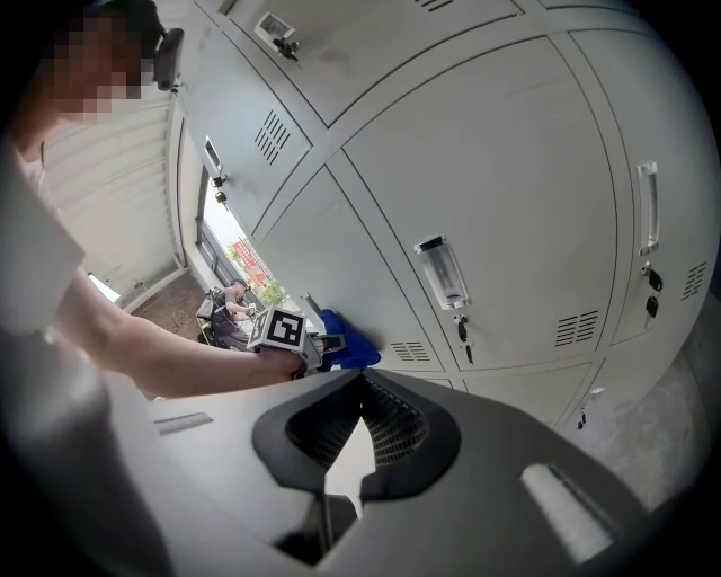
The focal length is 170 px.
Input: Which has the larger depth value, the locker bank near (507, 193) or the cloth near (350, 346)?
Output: The cloth
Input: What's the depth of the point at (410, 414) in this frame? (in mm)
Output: 65 mm
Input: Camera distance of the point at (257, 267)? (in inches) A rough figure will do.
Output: 100 in
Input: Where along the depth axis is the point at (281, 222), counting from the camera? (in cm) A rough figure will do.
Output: 28 cm
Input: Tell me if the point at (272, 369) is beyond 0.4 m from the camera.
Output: No
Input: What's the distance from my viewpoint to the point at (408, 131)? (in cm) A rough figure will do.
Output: 13 cm
